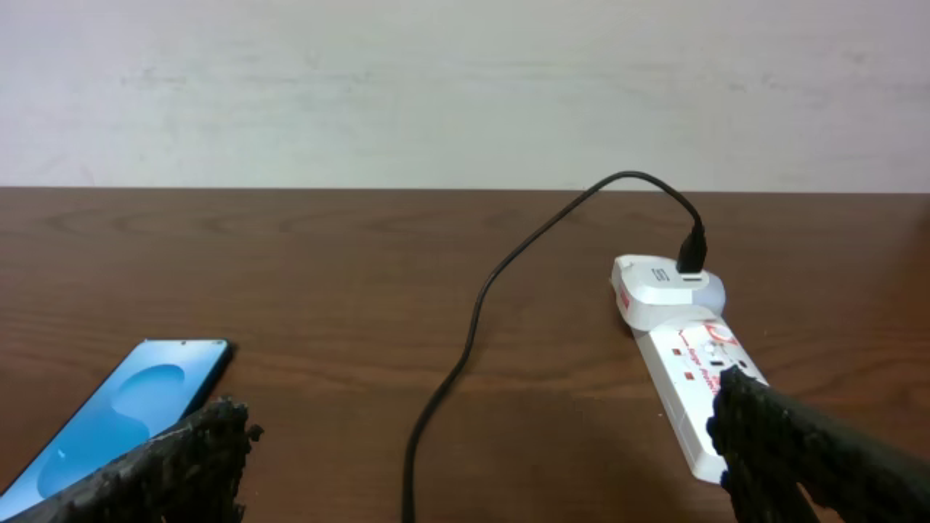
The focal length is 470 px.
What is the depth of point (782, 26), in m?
0.509
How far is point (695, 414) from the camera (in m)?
0.274
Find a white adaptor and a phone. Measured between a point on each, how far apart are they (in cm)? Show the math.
White adaptor: at (670, 302), depth ≈ 32.6 cm
Phone: at (163, 379), depth ≈ 32.6 cm
Difference in the image plane ≈ 35.7 cm
Depth difference = 32.6 − 32.6 = 0.0 cm
Total distance = √(difference in the image plane² + depth difference²) = √(35.7² + 0.0²) = 35.7 cm
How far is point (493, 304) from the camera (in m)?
0.411
